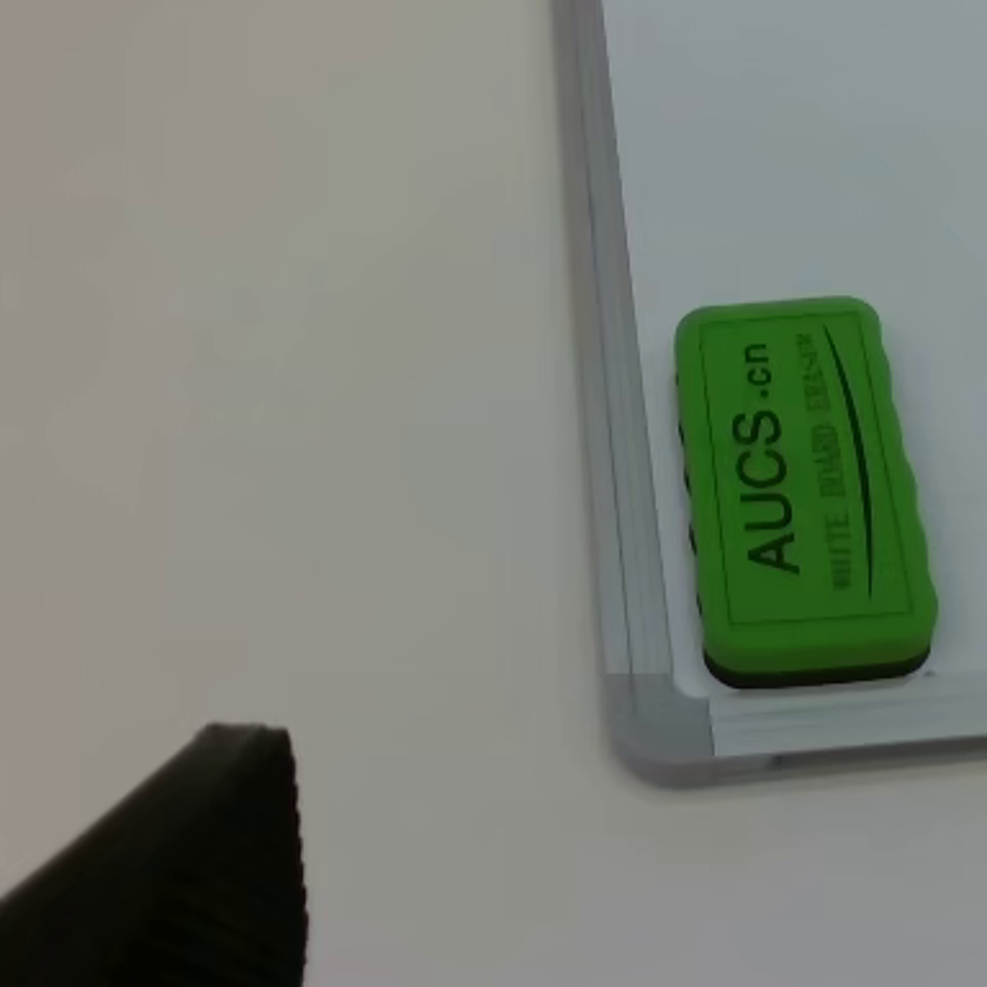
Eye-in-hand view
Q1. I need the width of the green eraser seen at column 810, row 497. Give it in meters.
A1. Close to 0.059 m.

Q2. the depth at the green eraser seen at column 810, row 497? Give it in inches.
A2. Approximately 15.8 in.

